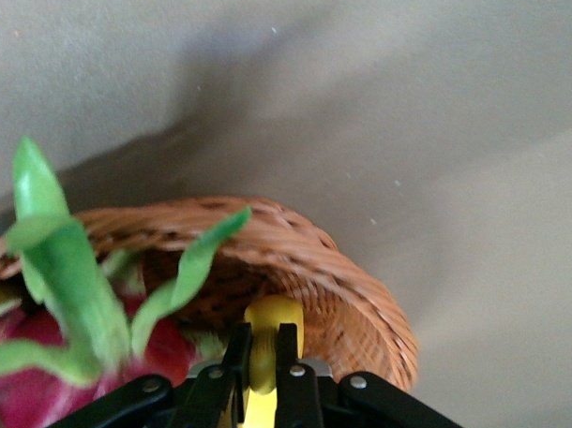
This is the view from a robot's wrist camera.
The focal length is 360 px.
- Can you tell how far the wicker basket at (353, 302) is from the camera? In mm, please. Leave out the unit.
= 164
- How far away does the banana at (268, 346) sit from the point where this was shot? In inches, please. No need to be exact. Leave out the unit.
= 6
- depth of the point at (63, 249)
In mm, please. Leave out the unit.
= 110
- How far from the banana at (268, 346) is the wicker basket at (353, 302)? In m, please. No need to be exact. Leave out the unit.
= 0.04
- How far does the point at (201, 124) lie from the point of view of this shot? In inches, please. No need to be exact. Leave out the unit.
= 7
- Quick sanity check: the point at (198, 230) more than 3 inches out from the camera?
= yep
